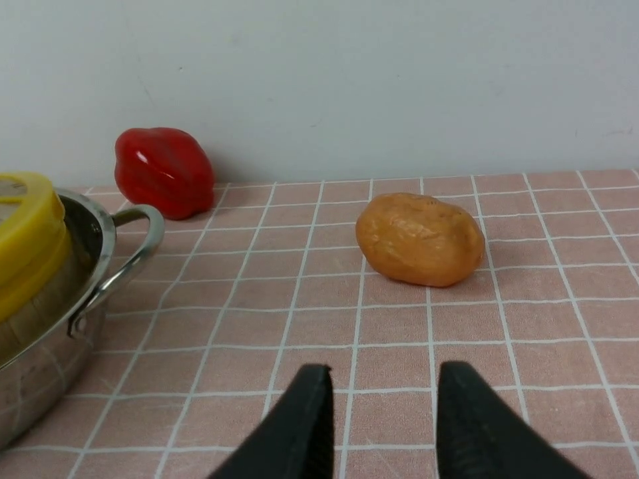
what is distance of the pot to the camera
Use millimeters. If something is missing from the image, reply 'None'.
Roughly 304 mm from the viewpoint.
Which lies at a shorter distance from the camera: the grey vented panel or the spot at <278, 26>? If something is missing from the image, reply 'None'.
None
